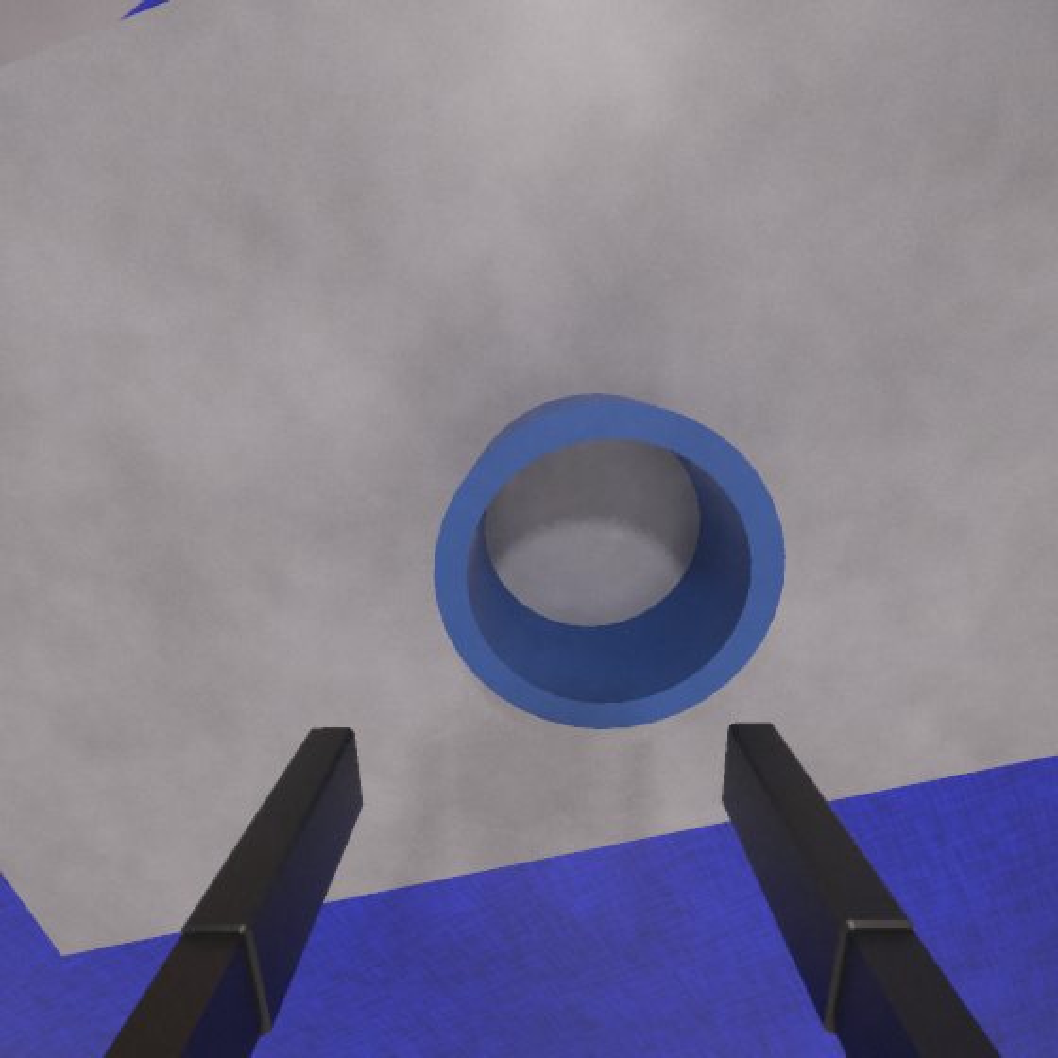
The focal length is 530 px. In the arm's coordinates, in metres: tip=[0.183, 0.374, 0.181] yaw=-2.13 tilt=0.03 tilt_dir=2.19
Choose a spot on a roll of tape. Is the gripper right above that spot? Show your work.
Roll of tape: at (647, 645)
Going straight down, the gripper lands at: (540, 578)
Gap right in the image ≈ 0.036 m
Gap up in the image ≈ -0.015 m
Image right, in the arm's axes = (cos(yaw), sin(yaw)) = (cos(-2.13), sin(-2.13)) = (-0.531, -0.848)
Image up, in the arm's axes = (-sin(yaw), cos(yaw)) = (0.848, -0.531)
Move = gap right × image right + gap up × image up = 0.036 × (-0.531, -0.848) + (-0.015) × (0.848, -0.531) = (-0.032, -0.023) m
New position = tip + move = (0.183, 0.374) + (-0.032, -0.023) = (0.151, 0.351) m
Length of the move = √((-0.032)² + (-0.023)²) = 0.039 m
Lined up (within 0.02 m)? 0.039 ≥ 0.02, so no
